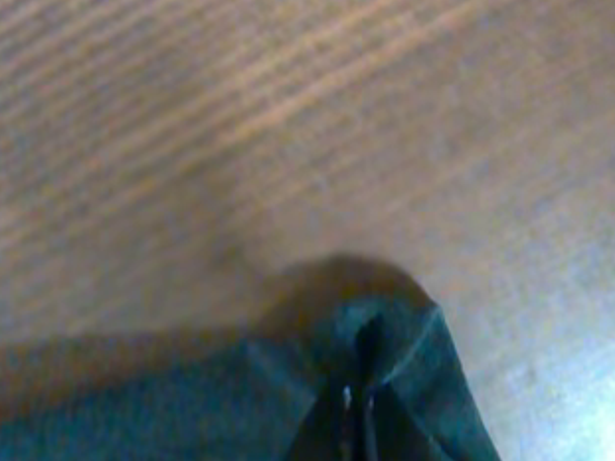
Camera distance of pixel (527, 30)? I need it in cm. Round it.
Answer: 10 cm.
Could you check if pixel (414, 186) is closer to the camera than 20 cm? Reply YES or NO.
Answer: YES.
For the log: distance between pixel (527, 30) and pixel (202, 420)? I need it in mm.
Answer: 80 mm.
